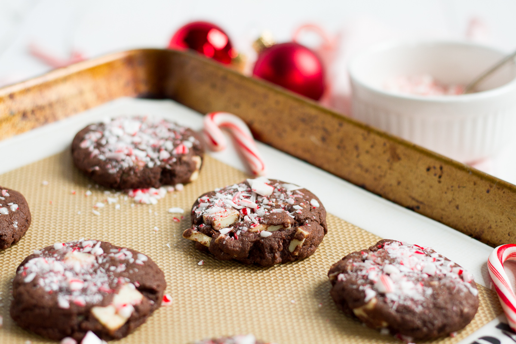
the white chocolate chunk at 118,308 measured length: 1.9 cm
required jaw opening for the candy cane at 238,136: 2.2 cm
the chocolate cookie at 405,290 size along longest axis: 6.2 cm
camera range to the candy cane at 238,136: 45.7 cm
